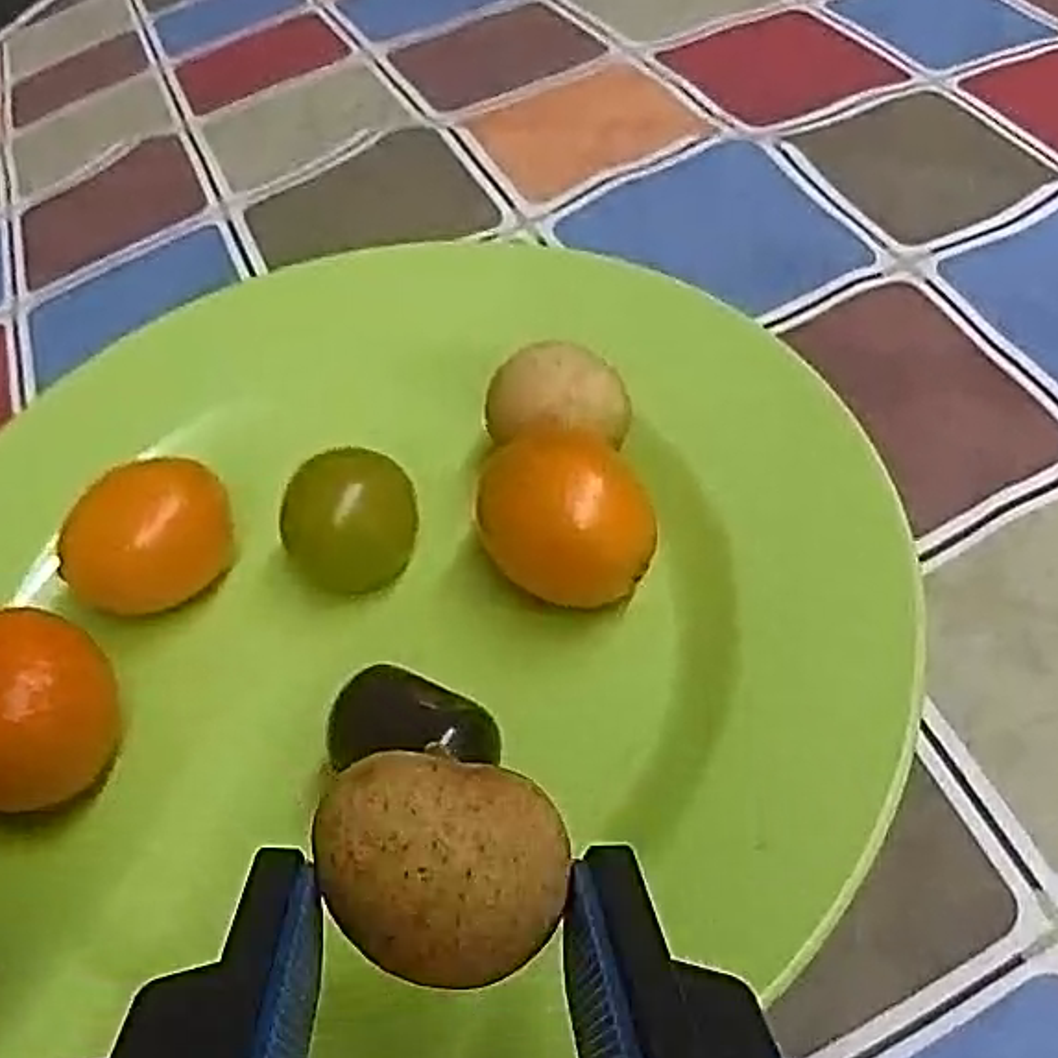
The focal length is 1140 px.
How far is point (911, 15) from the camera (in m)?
0.35
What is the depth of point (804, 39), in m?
0.35
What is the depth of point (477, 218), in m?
0.32
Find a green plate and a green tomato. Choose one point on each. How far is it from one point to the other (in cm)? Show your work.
Green plate: at (726, 722), depth ≈ 18.5 cm
Green tomato: at (348, 506), depth ≈ 21.9 cm
Difference in the image plane ≈ 7.6 cm
Depth difference = 21.9 − 18.5 = 3.4 cm
Distance = √(difference in the image plane² + depth difference²) = √(7.6² + 3.4²) = 8.3 cm
